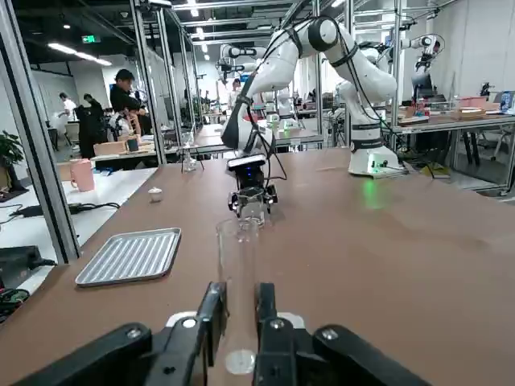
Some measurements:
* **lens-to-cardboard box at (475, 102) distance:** 295 cm
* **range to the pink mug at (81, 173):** 149 cm
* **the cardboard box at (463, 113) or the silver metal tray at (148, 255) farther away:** the cardboard box
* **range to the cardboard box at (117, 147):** 262 cm
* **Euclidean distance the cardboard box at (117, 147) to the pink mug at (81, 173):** 122 cm
